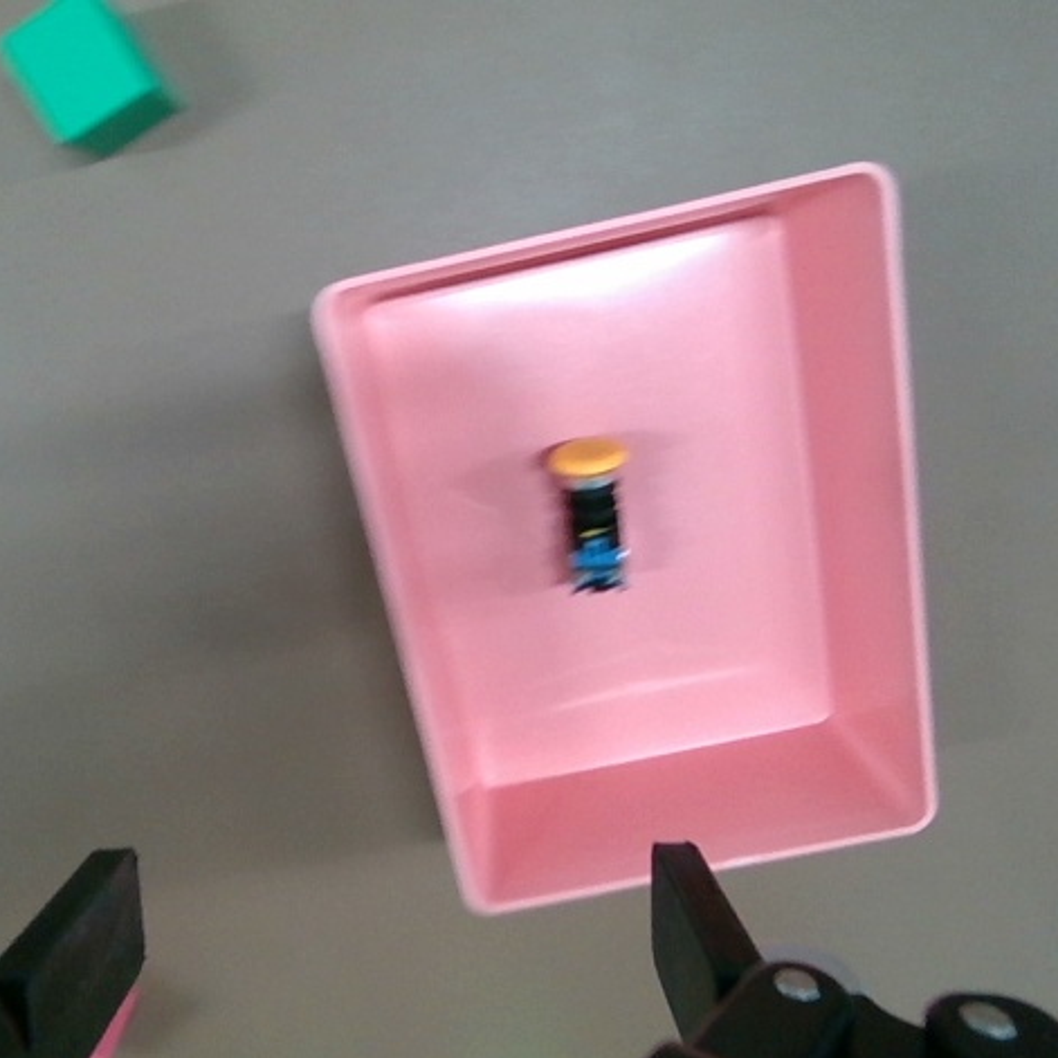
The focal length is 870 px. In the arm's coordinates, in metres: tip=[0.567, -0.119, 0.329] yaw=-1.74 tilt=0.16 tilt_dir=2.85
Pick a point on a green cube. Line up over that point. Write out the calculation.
Green cube: at (93, 88)
Spot straight below the gripper: (441, 483)
Offset right in the picture ≈ -0.150 m
Offset up in the picture ≈ 0.193 m
Picture right, in the arm's axes = (cos(yaw), sin(yaw)) = (cos(-1.74), sin(-1.74)) = (-0.168, -0.986)
Picture up, in the arm's axes = (-sin(yaw), cos(yaw)) = (0.986, -0.168)
Move = offset right × picture right + offset up × picture up = -0.150 × (-0.168, -0.986) + 0.193 × (0.986, -0.168) = (0.215, 0.115) m
New position = tip + move = (0.567, -0.119) + (0.215, 0.115) = (0.782, -0.004) m
Distance to move = √(0.215² + 0.115²) = 0.244 m
Lined up before the move (within 0.02 m)? 0.244 ≥ 0.02, so no
